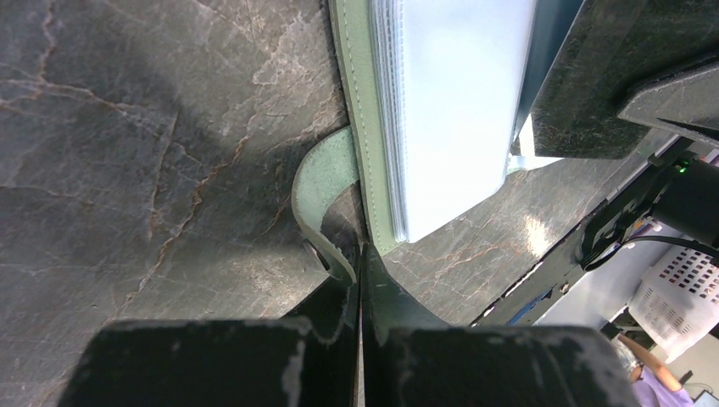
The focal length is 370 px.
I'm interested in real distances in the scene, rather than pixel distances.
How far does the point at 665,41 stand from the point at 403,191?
0.099 m

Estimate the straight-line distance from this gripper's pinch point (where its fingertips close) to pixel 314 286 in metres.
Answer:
0.024

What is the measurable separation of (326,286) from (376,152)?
0.048m

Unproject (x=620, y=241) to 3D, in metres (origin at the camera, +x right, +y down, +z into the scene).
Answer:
(0.233, 0.033, 0.333)

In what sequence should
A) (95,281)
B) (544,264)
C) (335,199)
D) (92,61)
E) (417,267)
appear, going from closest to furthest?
(92,61), (95,281), (335,199), (417,267), (544,264)

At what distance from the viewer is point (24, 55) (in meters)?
0.067

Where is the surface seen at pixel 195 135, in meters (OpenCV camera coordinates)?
(-0.042, -0.017, 0.091)

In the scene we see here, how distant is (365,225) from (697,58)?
0.129 meters

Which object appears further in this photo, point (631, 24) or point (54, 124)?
point (631, 24)

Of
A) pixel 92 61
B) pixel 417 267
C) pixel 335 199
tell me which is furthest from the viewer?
pixel 417 267

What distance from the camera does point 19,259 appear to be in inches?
3.31

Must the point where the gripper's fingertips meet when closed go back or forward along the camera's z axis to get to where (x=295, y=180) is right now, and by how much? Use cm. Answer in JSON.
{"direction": "back", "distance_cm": 3.6}

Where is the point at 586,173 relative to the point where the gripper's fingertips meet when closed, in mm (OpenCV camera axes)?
(152, -40, 99)

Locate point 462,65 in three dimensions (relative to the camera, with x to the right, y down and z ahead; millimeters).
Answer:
(30, -43, 112)

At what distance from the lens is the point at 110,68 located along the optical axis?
74 millimetres

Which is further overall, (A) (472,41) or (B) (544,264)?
(B) (544,264)

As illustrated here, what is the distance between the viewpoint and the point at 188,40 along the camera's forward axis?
3.12 inches

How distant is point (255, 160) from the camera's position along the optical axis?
0.342 ft

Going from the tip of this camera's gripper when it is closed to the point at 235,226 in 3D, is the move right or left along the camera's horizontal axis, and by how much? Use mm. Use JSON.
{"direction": "left", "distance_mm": 38}

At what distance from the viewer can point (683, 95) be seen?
12.8 cm

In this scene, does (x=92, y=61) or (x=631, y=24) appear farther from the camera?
(x=631, y=24)

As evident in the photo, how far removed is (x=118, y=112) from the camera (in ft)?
0.260

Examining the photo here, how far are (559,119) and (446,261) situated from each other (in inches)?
3.68

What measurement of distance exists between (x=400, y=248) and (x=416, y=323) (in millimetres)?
96

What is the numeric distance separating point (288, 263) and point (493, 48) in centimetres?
10.0

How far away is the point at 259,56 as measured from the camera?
89 mm

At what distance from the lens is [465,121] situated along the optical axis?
126 mm
